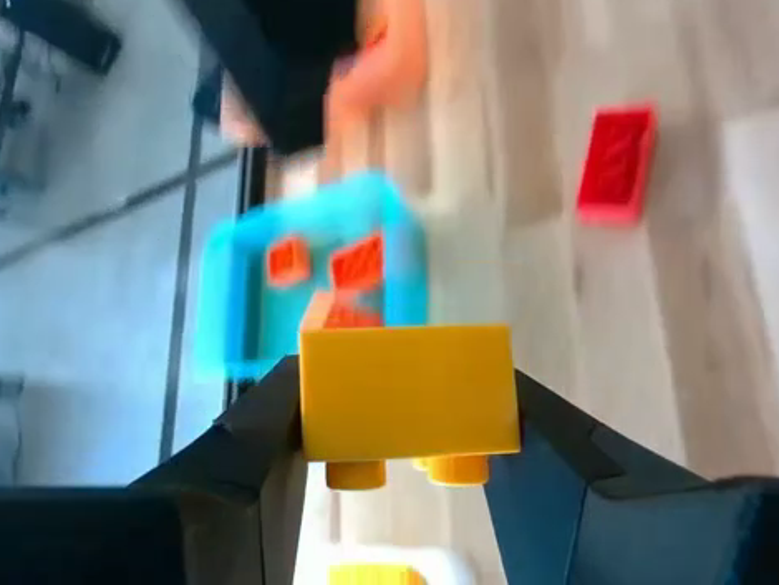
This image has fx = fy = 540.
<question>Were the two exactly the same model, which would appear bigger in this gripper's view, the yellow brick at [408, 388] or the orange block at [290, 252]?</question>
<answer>the yellow brick</answer>
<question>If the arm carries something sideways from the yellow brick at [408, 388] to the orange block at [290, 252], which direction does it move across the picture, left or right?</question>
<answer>left</answer>
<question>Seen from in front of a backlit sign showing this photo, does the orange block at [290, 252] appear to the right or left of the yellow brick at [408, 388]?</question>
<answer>left</answer>
